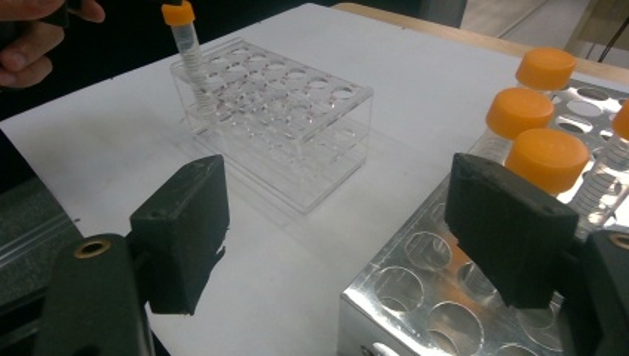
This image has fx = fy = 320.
Estimate how far from the lens the spot at (184, 63) is.
a. 557 millimeters
b. 258 millimeters
b
how far away is the spot at (564, 125) from the spot at (95, 245)
a. 245 millimeters
b. 121 millimeters
a
Would the spot at (95, 245) be more than 40 millimeters from the camera in this shot?
a. No
b. Yes
b
How far is the spot at (159, 104) from me, looking through this camera?
a. 367 millimeters
b. 68 millimeters
c. 119 millimeters
d. 209 millimeters
a
For this image, determine the depth of the spot at (340, 281).
a. 209 millimeters
b. 362 millimeters
c. 626 millimeters
a
Depth of the spot at (564, 125) from the viewer?
a. 198 millimeters
b. 390 millimeters
a
Depth reading at the spot at (558, 263)?
a. 67 millimeters
b. 118 millimeters
a
